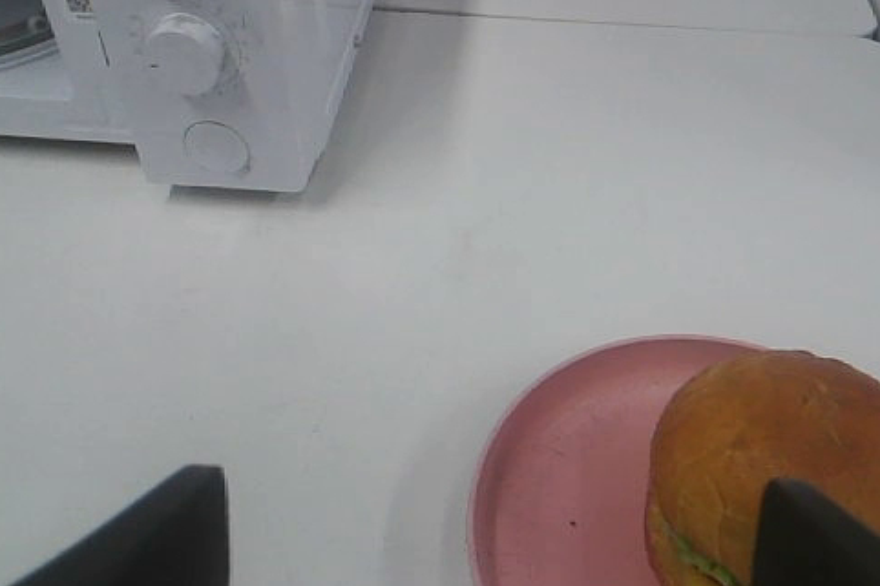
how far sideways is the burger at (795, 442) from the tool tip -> 10.1 cm to the right.
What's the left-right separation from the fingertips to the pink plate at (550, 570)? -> 2.4 cm to the right.
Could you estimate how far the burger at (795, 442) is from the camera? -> ~30.7 cm.
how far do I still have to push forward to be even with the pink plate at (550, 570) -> ~20.9 cm.
